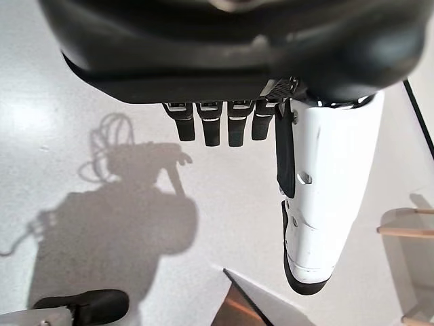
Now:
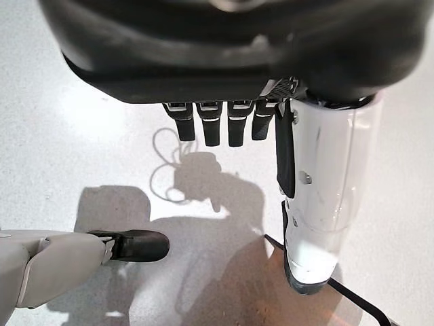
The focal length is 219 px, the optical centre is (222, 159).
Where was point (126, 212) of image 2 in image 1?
[79, 274]
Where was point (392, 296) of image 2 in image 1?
[329, 292]
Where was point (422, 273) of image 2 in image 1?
[350, 268]
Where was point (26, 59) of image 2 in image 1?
out of view
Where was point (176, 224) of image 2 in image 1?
[136, 274]
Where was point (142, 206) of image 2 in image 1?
[96, 263]
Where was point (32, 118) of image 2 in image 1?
out of view
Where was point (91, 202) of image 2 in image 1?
[35, 270]
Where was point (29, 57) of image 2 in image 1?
out of view
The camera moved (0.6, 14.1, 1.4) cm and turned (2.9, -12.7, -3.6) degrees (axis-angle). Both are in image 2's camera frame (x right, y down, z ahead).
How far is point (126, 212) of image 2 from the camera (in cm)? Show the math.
Match in image 1: (79, 274)
Lens distortion: small
Corrected for the turn = (79, 274) rotated by (-2.9, 12.7, 3.6) degrees = (131, 268)
Shift in y = 268 - 212 = 56 px
Pixels from centre = 268 - 159 = 109 px
Depth = (focal length · move down - pixels from centre · move ahead) / shift = (219 · 14.1 - 109 · 1.4) / 56 = (3087.9 - 152.6) / 56 = 2935.3 / 56 = 52.4 cm
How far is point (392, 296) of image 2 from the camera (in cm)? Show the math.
Match in image 1: (329, 292)
Lens distortion: small
Corrected for the turn = (329, 292) rotated by (-2.9, 12.7, 3.6) degrees = (392, 339)
Shift in y = 339 - 296 = 43 px
Pixels from centre = 339 - 159 = 180 px
Depth = (focal length · move down - pixels from centre · move ahead) / shift = (219 · 14.1 - 180 · 1.4) / 43 = (3087.9 - 252) / 43 = 2835.9 / 43 = 66.0 cm
